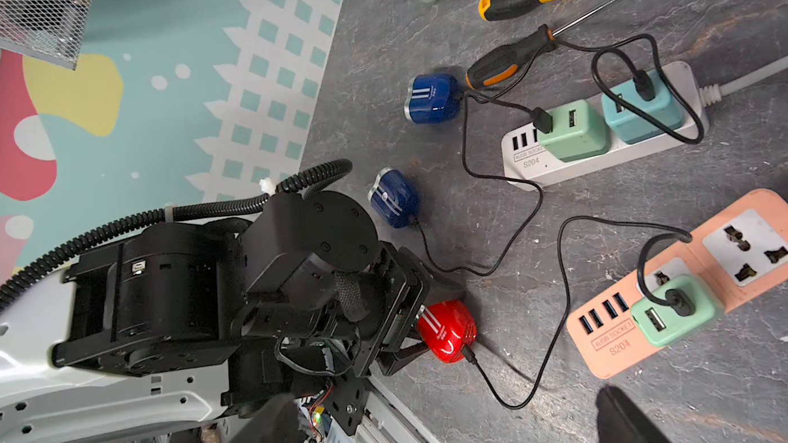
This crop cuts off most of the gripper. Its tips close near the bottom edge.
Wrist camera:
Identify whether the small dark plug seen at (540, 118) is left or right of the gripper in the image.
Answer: Right
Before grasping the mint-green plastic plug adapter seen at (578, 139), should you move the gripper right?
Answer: Yes
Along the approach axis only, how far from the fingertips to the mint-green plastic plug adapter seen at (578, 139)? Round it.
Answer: 0.21 m
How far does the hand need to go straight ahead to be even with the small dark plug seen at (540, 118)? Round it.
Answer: 0.21 m
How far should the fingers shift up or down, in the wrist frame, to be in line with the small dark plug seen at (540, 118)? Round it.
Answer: Up: 0.02 m
